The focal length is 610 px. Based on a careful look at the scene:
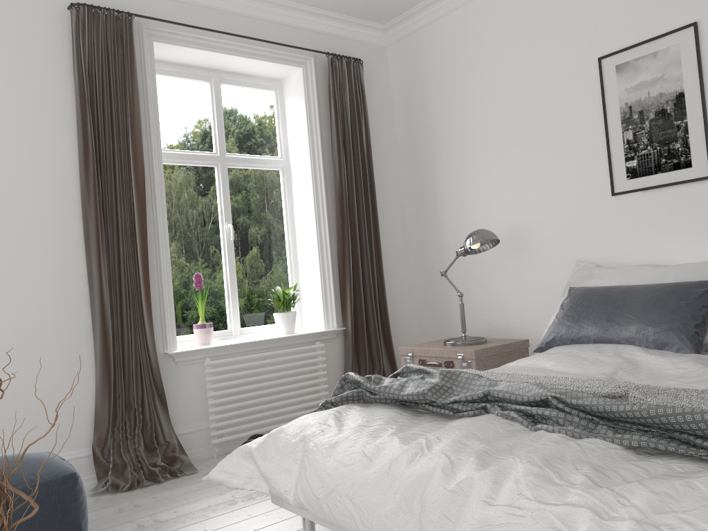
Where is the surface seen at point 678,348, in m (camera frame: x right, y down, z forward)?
(1.39, 0.36, 2.63)

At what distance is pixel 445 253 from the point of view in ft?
15.1

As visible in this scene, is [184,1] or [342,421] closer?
[342,421]

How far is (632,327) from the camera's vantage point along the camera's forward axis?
2.80m

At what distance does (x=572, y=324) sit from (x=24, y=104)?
10.2ft

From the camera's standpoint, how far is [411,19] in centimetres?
473

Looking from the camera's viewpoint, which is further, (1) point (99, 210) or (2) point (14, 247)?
(1) point (99, 210)

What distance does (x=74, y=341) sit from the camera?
339 cm

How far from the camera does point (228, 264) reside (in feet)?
14.3

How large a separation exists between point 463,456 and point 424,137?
11.4ft

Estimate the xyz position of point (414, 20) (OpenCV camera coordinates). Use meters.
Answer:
(0.46, -1.88, 4.71)

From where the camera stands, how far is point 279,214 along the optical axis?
15.4 feet

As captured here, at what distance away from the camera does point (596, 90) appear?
3602mm

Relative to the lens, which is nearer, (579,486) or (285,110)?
(579,486)

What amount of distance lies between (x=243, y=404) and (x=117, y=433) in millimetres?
766

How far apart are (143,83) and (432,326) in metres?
2.67

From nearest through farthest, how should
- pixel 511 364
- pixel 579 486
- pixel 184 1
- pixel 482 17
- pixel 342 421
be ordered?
pixel 579 486
pixel 342 421
pixel 511 364
pixel 184 1
pixel 482 17

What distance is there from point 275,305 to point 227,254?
50 centimetres

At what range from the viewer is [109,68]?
3557mm

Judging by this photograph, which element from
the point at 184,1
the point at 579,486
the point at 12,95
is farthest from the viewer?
the point at 184,1

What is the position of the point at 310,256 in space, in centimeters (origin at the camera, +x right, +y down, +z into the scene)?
(-32, -7, 455)

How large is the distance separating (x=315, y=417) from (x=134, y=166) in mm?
2116

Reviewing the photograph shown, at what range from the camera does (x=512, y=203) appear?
13.5 feet
